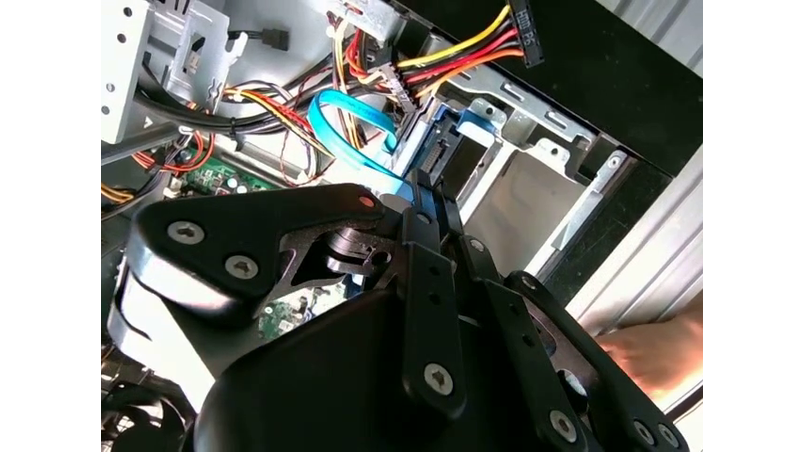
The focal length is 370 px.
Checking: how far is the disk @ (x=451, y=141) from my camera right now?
17.2 centimeters
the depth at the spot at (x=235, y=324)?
7.0 centimeters
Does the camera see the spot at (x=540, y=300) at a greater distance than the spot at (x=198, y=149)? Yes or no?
No
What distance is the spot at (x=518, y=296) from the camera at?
10.1 centimeters
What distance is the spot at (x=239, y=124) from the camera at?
26.3 centimeters
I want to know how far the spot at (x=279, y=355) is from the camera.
6.4 centimeters
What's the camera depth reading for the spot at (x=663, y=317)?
40.9 centimeters
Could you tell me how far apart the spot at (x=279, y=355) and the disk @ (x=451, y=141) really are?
13.2 centimeters
